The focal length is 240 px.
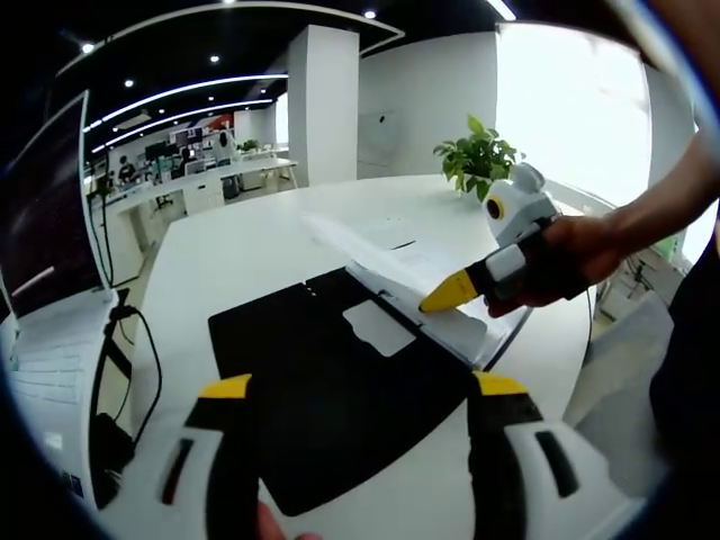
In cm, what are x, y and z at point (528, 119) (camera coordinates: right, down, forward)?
(167.6, -152.5, 160.0)

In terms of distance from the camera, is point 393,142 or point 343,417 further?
point 393,142

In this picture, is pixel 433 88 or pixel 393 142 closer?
pixel 433 88

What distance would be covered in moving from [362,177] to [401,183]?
2807 mm

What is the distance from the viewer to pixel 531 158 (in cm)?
177.1

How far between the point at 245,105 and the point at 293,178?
541.4cm

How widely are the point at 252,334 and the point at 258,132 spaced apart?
7.692m

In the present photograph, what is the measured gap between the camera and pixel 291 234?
1.973 ft

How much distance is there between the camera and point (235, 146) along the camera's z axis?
11.276ft

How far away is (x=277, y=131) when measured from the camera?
574.4cm

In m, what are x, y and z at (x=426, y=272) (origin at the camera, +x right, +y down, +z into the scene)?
(0.121, 0.005, 0.439)

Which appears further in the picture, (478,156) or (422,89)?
(422,89)

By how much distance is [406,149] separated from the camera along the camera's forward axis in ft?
9.457

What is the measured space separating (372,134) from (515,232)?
3.619 m

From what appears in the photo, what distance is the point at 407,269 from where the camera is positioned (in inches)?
17.55

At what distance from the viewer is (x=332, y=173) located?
9.441 ft

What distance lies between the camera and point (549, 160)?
162.0 cm
